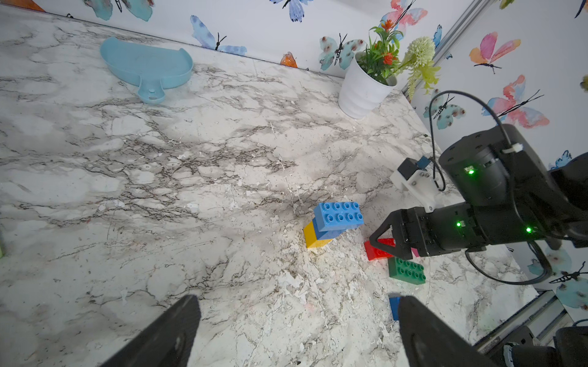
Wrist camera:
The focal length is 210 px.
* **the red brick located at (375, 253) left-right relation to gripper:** right
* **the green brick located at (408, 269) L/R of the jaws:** right
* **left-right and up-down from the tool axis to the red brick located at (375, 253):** right: 138 millimetres, down: 169 millimetres
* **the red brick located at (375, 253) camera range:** 359 millimetres
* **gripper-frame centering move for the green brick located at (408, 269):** right: 196 millimetres, down: 197 millimetres
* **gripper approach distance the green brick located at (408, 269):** 200 millimetres
